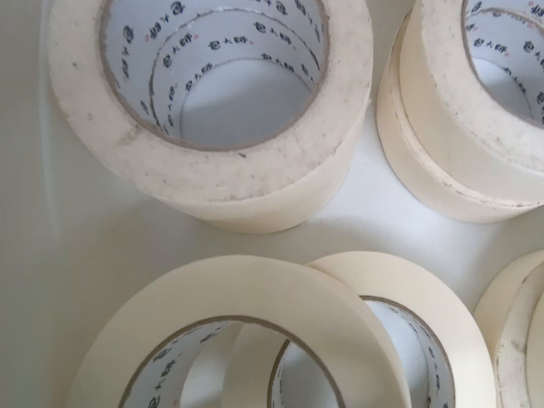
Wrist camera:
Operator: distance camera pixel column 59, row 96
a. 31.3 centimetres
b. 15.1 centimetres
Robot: b
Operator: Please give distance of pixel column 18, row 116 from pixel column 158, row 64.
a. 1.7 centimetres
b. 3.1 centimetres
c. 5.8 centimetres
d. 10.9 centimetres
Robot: c
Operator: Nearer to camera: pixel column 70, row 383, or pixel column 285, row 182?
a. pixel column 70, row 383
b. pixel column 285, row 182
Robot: b
